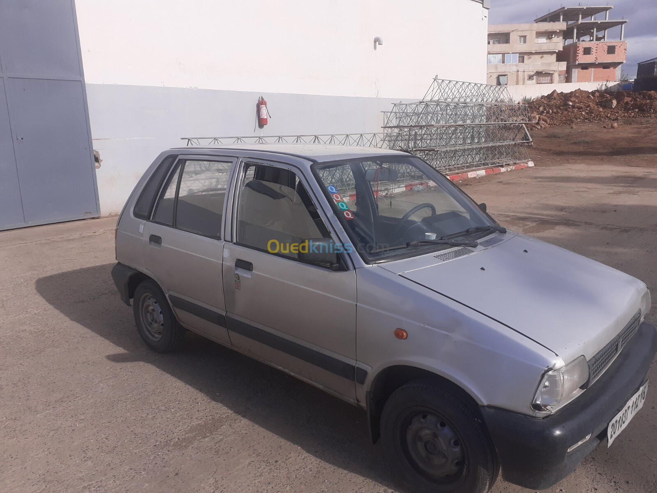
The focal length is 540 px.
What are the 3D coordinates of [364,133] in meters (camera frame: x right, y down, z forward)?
(0.99, -3.11, 14.89)

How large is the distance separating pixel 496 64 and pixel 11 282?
5673cm

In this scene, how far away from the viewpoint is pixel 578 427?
232cm

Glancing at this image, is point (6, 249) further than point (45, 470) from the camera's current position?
Yes

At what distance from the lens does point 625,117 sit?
29078 millimetres

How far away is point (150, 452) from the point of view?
3141mm

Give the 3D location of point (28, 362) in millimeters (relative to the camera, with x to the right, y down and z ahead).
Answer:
(-2410, 934, 4332)

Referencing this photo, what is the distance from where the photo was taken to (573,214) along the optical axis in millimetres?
9711

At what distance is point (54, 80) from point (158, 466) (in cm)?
850

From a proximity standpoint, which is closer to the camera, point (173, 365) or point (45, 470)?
point (45, 470)

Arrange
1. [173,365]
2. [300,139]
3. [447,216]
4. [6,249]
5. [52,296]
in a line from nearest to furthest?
[447,216]
[173,365]
[52,296]
[6,249]
[300,139]

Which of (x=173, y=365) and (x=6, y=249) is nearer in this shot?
(x=173, y=365)

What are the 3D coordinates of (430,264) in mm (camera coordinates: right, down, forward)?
(545, 98, 2893)

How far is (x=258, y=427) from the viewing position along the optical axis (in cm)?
338

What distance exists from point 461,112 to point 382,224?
1512 centimetres

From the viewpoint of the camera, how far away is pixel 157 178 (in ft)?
14.0

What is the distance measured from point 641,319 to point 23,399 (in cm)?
404

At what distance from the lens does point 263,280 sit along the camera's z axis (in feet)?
10.7

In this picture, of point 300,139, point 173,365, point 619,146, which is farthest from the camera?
point 619,146

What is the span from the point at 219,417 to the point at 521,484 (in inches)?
75.4

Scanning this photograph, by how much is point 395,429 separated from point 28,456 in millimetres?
2141

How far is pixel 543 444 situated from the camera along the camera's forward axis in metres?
2.24

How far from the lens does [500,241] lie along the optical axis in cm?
341
